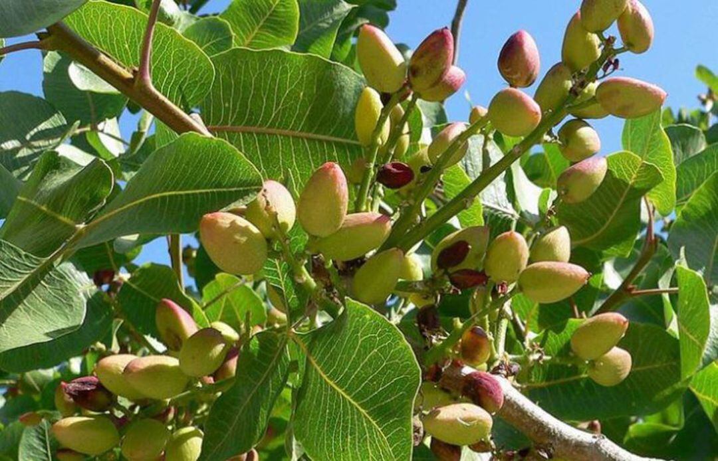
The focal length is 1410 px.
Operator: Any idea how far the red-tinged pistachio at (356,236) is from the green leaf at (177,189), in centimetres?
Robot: About 5.2 cm apart.
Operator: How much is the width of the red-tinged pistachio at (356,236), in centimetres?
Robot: roughly 1.2 cm
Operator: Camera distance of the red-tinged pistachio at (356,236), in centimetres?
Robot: It's 39.8 cm away.
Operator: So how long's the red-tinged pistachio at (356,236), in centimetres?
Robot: 2.2 cm or so.
